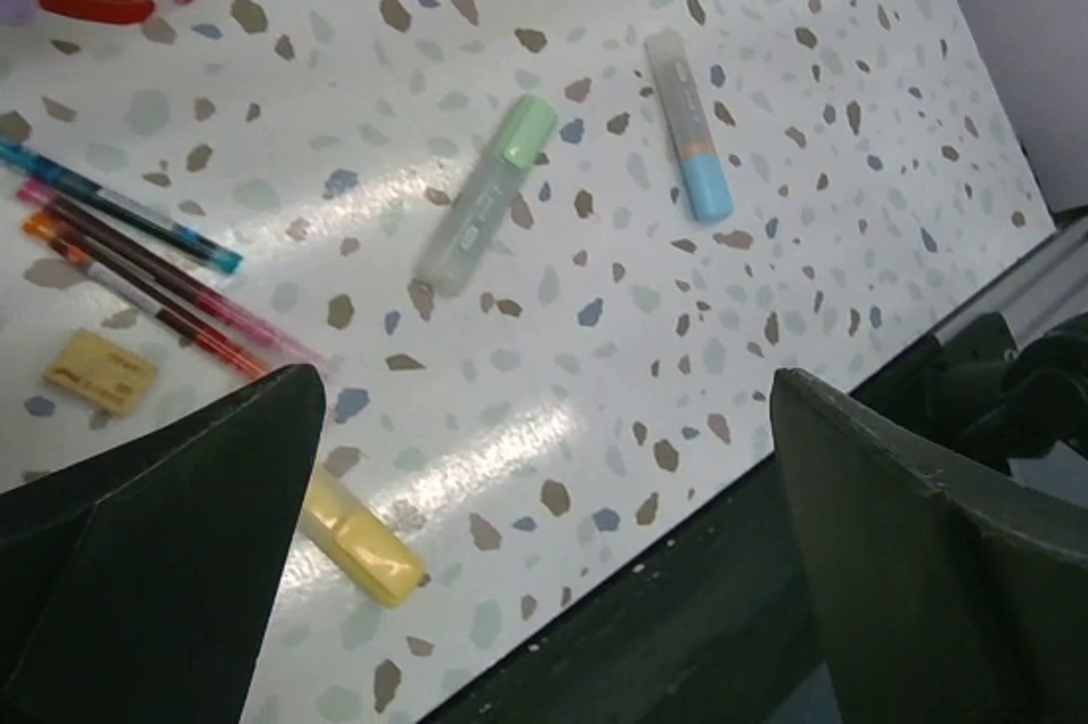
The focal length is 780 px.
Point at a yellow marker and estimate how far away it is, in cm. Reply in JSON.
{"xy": [339, 524], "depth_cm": 32.2}
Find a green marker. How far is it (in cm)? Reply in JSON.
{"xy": [448, 261], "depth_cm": 37.3}
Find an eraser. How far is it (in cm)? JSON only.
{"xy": [100, 370], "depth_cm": 29.4}
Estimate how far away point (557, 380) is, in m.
0.40
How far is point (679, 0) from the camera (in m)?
0.50
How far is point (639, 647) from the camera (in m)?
0.39
